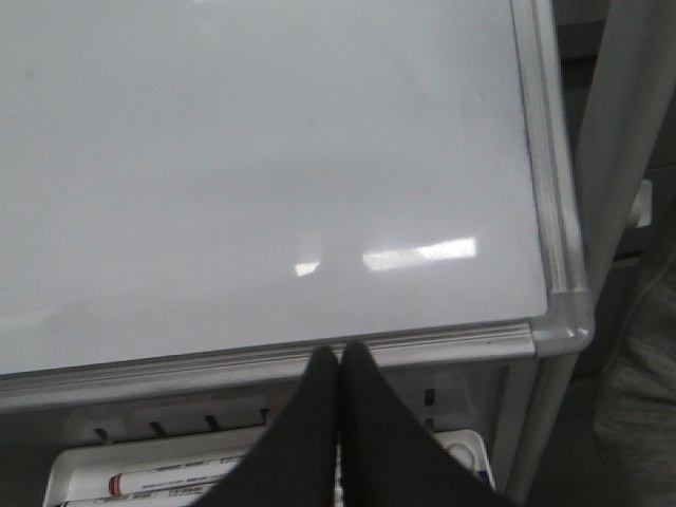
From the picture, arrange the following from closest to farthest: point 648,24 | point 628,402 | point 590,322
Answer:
1. point 648,24
2. point 590,322
3. point 628,402

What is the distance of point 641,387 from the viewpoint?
345 mm

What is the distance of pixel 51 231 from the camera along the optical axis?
0.260 m

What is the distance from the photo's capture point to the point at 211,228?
0.259 metres

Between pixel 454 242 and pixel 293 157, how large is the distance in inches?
3.58

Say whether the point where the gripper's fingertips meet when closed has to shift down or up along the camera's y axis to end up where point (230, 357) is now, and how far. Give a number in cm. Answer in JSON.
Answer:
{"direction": "down", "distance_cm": 2.6}

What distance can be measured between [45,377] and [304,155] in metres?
0.171

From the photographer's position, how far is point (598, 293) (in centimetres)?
25.9

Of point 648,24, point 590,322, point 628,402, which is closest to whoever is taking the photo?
point 648,24

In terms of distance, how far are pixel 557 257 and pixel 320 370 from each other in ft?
0.622

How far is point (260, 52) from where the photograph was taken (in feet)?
0.848

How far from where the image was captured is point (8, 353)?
26.1 centimetres

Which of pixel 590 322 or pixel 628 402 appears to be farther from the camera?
pixel 628 402

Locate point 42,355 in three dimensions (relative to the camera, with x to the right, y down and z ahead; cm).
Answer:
(-15.0, 5.6, 26.1)

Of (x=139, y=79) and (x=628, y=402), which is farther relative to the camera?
(x=628, y=402)

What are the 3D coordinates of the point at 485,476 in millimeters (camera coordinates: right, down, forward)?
(98, 161, 358)

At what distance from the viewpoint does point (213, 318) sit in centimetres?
26.0

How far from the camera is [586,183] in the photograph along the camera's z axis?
25.0 cm

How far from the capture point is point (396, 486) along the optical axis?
0.064 meters

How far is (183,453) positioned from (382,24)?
0.322 metres

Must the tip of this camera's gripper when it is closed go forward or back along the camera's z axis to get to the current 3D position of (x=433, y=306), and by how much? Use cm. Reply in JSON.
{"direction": "forward", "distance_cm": 14.0}

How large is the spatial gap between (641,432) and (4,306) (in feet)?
1.271

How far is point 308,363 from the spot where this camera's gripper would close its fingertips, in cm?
1.7

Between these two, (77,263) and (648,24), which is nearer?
(648,24)

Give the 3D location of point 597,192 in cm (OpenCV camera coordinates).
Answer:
(11.9, -2.3, 24.2)

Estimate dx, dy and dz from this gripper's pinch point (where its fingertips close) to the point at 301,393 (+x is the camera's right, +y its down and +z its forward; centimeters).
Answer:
(-0.8, -0.5, -2.7)

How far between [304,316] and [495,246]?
0.101 m
